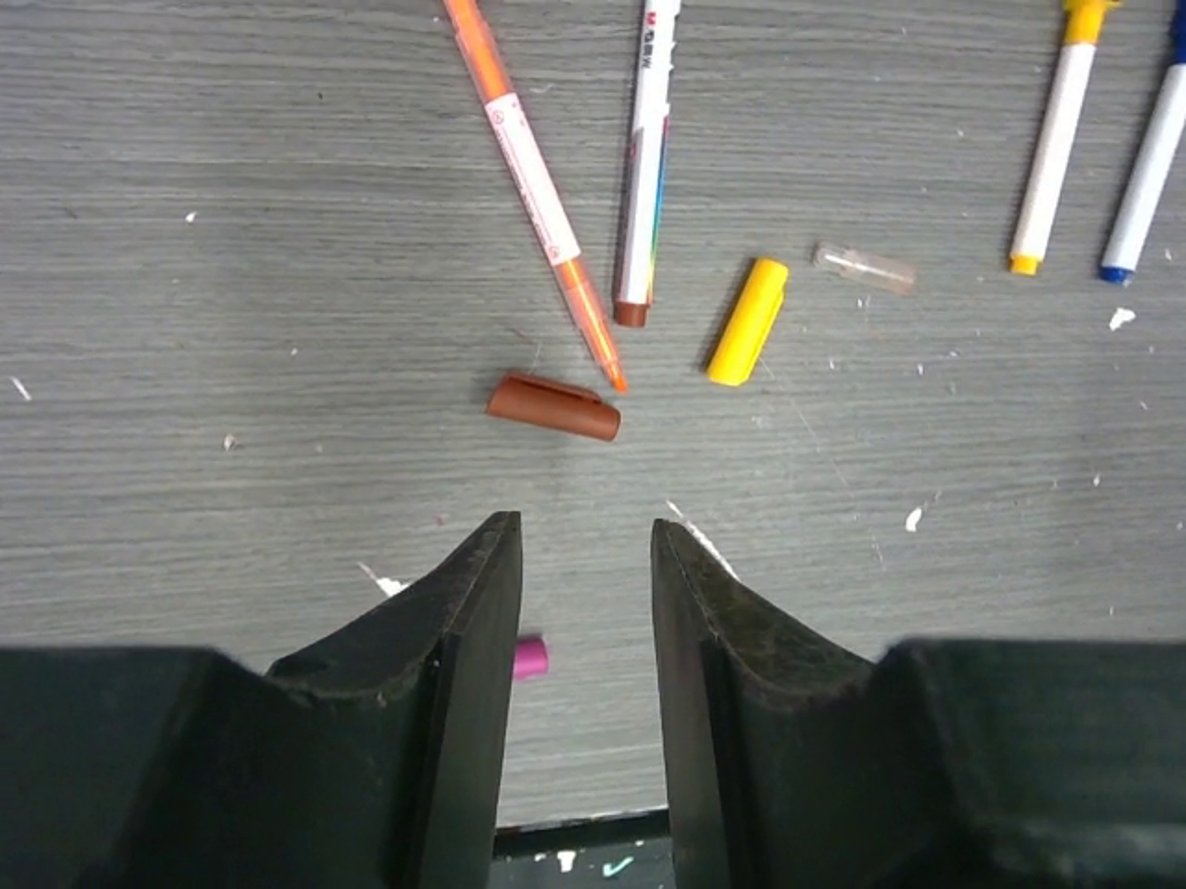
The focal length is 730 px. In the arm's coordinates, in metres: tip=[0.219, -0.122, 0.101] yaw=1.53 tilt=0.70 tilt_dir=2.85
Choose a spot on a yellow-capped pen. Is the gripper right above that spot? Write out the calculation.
Yellow-capped pen: pixel (1060, 97)
Spot straight below the gripper: (528, 442)
Error right in the image: about 0.173 m
Error up in the image: about 0.114 m
Image right, in the arm's axes = (cos(yaw), sin(yaw)) = (cos(1.53), sin(1.53)) = (0.041, 0.999)
Image up, in the arm's axes = (-sin(yaw), cos(yaw)) = (-0.999, 0.041)
Move = error right * image right + error up * image up = 0.173 * (0.041, 0.999) + 0.114 * (-0.999, 0.041) = (-0.107, 0.178) m
Target = tip + move = (0.219, -0.122) + (-0.107, 0.178) = (0.112, 0.056) m
Distance to move = sqrt((-0.107)^2 + 0.178^2) = 0.208 m
Lined up (within 0.02 m)? 0.208 >= 0.02, so no
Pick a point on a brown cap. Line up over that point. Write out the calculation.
Brown cap: pixel (529, 399)
Spot straight below the gripper: (528, 442)
Error right in the image: about -0.001 m
Error up in the image: about 0.016 m
Image right, in the arm's axes = (cos(yaw), sin(yaw)) = (cos(1.53), sin(1.53)) = (0.041, 0.999)
Image up, in the arm's axes = (-sin(yaw), cos(yaw)) = (-0.999, 0.041)
Move = error right * image right + error up * image up = -0.001 * (0.041, 0.999) + 0.016 * (-0.999, 0.041) = (-0.016, 0.000) m
Target = tip + move = (0.219, -0.122) + (-0.016, 0.000) = (0.203, -0.122) m
Distance to move = sqrt((-0.016)^2 + 0.000^2) = 0.016 m
Lined up before the move (within 0.02 m)? 0.016 < 0.02, so yes
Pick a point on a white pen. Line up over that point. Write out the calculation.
White pen: pixel (649, 128)
Spot straight below the gripper: (528, 442)
Error right in the image: about 0.034 m
Error up in the image: about 0.095 m
Image right, in the arm's axes = (cos(yaw), sin(yaw)) = (cos(1.53), sin(1.53)) = (0.041, 0.999)
Image up, in the arm's axes = (-sin(yaw), cos(yaw)) = (-0.999, 0.041)
Move = error right * image right + error up * image up = 0.034 * (0.041, 0.999) + 0.095 * (-0.999, 0.041) = (-0.094, 0.038) m
Target = tip + move = (0.219, -0.122) + (-0.094, 0.038) = (0.125, -0.084) m
Distance to move = sqrt((-0.094)^2 + 0.038^2) = 0.101 m
Lined up before the move (within 0.02 m)? 0.101 >= 0.02, so no
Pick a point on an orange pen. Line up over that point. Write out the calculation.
Orange pen: pixel (475, 37)
Spot straight below the gripper: (528, 442)
Error right in the image: about -0.016 m
Error up in the image: about 0.117 m
Image right, in the arm's axes = (cos(yaw), sin(yaw)) = (cos(1.53), sin(1.53)) = (0.041, 0.999)
Image up, in the arm's axes = (-sin(yaw), cos(yaw)) = (-0.999, 0.041)
Move = error right * image right + error up * image up = -0.016 * (0.041, 0.999) + 0.117 * (-0.999, 0.041) = (-0.118, -0.011) m
Target = tip + move = (0.219, -0.122) + (-0.118, -0.011) = (0.101, -0.133) m
Distance to move = sqrt((-0.118)^2 + (-0.011)^2) = 0.119 m
Lined up before the move (within 0.02 m)? 0.119 >= 0.02, so no
